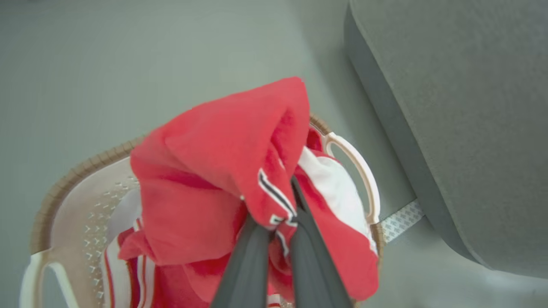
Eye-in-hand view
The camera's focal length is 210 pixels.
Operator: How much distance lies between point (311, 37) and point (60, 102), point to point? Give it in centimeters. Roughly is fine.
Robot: Best guess: 49 cm.
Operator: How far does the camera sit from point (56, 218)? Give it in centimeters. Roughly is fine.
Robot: I'd say 17 cm.
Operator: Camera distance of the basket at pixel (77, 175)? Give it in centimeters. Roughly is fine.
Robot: 17 cm, roughly.
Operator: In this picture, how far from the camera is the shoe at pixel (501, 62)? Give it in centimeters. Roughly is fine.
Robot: I can't find the shoe in this picture.
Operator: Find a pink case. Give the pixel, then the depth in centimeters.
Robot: I can't see the pink case here.
